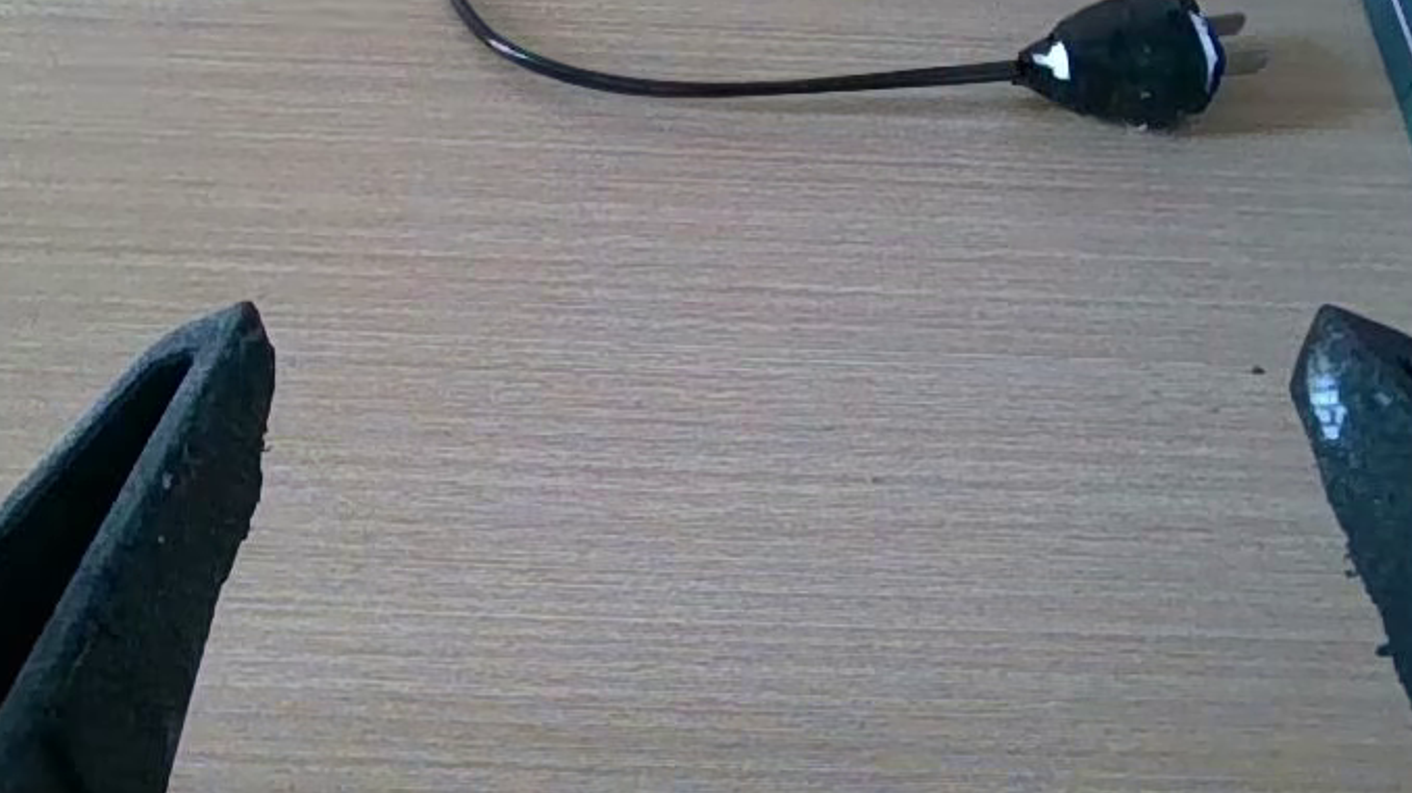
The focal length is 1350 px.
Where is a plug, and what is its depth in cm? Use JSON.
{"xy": [1133, 59], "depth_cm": 34.5}
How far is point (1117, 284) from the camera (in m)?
0.33
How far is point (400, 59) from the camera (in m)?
0.35
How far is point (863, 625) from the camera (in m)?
0.28
